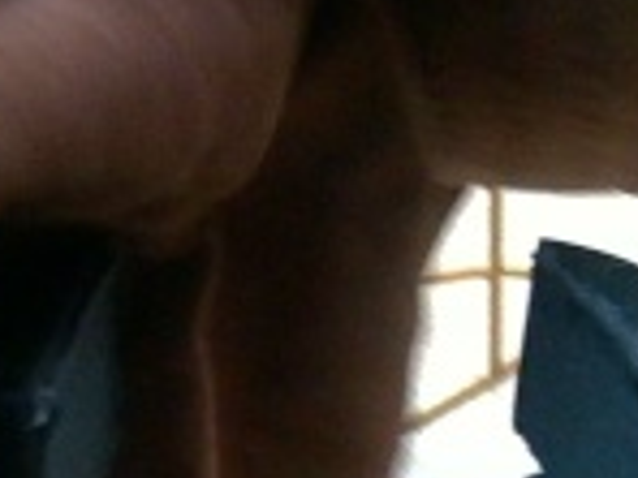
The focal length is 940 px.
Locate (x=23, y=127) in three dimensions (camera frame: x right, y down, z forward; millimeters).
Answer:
(-23, -9, 70)

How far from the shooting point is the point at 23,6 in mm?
74

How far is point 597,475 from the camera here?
3.52 inches

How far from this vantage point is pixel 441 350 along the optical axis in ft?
1.405

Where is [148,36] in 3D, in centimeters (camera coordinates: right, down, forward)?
(-1.5, -1.7, 8.0)

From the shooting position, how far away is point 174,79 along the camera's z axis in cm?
8.2

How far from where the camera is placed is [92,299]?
8.2cm

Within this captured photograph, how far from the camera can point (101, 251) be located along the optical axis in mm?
88

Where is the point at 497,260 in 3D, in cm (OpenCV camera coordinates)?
(8.8, 1.1, 48.1)

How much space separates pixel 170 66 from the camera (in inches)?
3.19

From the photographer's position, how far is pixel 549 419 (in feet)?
0.326

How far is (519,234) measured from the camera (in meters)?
0.500

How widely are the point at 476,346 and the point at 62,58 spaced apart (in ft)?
1.220
